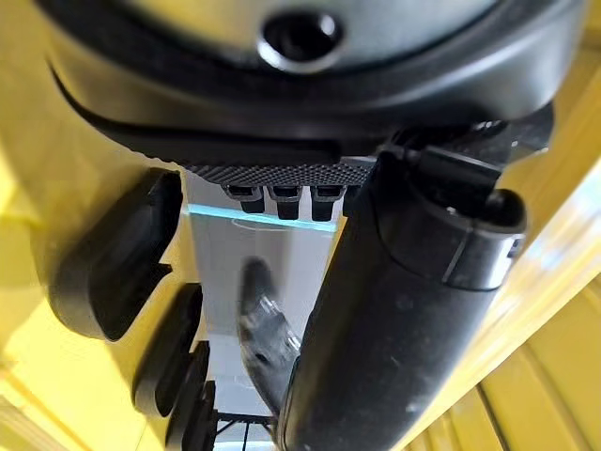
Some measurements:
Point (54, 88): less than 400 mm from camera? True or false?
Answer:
True
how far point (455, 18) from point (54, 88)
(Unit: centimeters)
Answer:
30.2 cm
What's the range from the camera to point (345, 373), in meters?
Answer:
0.085 m
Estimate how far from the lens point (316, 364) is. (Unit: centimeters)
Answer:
9.1 cm
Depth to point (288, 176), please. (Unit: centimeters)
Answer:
8.9 cm
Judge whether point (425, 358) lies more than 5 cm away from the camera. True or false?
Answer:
True
